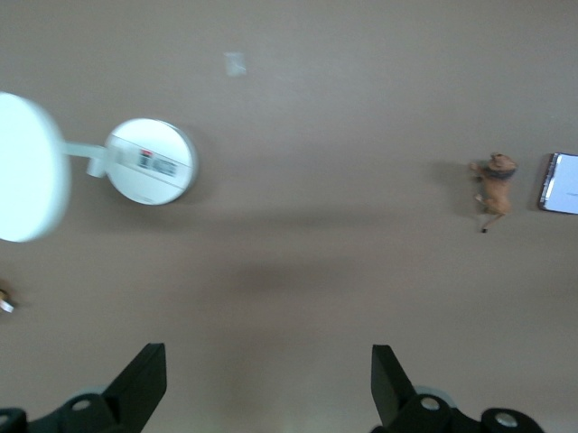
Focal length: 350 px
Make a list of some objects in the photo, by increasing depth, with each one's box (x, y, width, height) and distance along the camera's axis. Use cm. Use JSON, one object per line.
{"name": "brown lion figurine", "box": [470, 153, 47, 80], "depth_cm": 48.2}
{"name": "white round lamp", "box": [0, 92, 198, 150], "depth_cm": 48.5}
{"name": "clear plastic piece", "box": [225, 52, 22, 25], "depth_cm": 48.7}
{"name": "small brown white object", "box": [0, 289, 14, 24], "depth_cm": 54.4}

